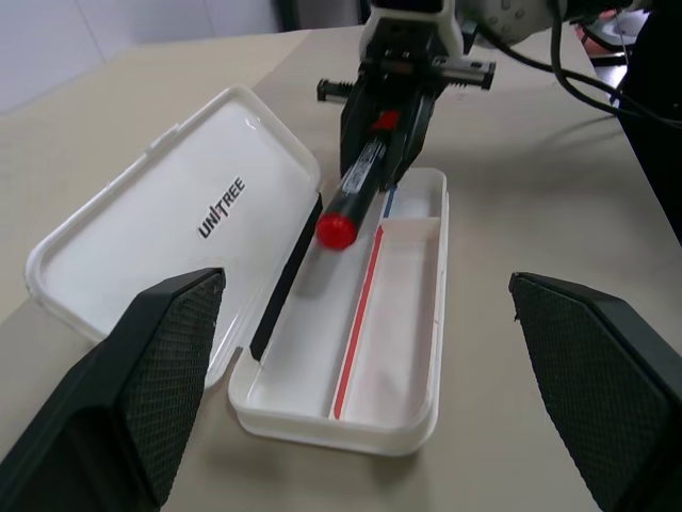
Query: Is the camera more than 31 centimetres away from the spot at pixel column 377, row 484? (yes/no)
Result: no
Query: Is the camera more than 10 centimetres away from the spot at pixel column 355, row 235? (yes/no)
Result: yes
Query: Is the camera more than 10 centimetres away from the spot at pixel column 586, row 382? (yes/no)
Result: no
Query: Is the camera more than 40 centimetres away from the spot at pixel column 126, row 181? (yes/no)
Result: no
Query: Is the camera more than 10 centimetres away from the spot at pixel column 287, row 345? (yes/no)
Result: yes
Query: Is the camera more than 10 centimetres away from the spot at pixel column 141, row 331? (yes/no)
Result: no
